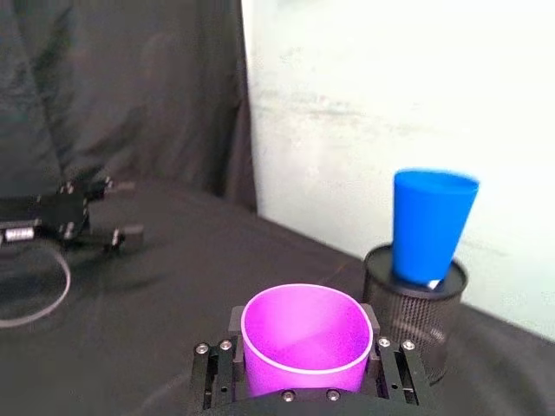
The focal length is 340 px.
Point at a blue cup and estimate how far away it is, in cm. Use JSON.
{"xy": [432, 199], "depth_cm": 24.4}
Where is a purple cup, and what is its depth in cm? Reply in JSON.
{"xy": [307, 333], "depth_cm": 16.5}
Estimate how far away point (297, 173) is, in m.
0.947
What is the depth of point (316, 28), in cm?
77.2
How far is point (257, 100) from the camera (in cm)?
98.2
